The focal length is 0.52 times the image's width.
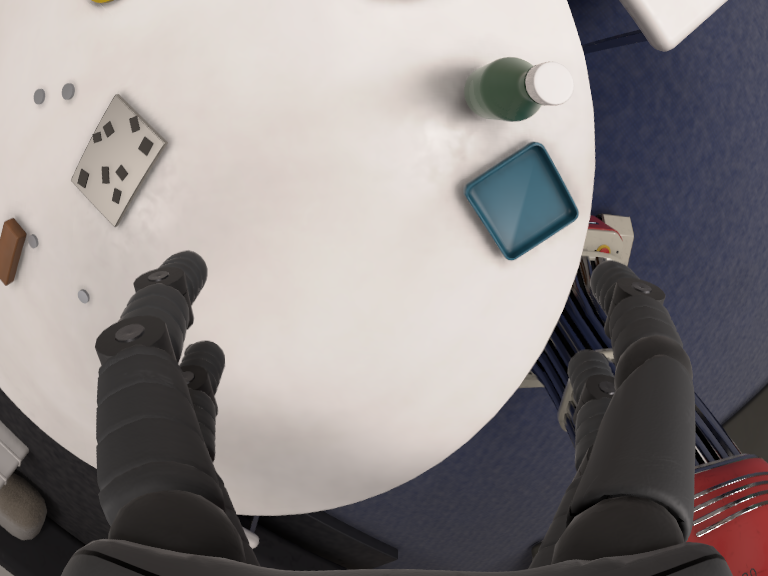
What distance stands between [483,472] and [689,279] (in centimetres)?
124.9

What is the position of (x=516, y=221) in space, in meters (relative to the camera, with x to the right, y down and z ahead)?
(0.147, -0.074, 0.421)

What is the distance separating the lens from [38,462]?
46.47 inches

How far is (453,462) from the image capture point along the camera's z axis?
1671 mm

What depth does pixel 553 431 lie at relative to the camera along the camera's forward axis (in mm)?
1581

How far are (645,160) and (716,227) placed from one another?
464mm

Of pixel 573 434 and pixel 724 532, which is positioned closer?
pixel 724 532

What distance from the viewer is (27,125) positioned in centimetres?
37.4

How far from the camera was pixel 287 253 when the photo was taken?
17.73 inches

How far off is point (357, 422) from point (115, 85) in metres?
0.562

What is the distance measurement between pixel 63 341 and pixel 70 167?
31.3cm

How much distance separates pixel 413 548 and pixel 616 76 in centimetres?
253.0

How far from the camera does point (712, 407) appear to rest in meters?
1.543

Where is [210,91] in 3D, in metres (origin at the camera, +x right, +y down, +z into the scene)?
(-0.189, -0.215, 0.371)

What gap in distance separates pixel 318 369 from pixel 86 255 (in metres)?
0.377

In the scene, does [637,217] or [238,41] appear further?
[637,217]

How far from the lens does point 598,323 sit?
815 millimetres

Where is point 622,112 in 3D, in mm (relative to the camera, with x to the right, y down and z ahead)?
(753, -554, 1018)

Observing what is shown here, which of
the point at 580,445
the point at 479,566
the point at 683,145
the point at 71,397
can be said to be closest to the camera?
the point at 580,445

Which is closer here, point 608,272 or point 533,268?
point 608,272

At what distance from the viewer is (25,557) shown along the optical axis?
1161mm

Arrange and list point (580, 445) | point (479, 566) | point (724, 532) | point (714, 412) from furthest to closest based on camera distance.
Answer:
1. point (479, 566)
2. point (714, 412)
3. point (724, 532)
4. point (580, 445)

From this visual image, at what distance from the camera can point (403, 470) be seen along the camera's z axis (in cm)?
60.5
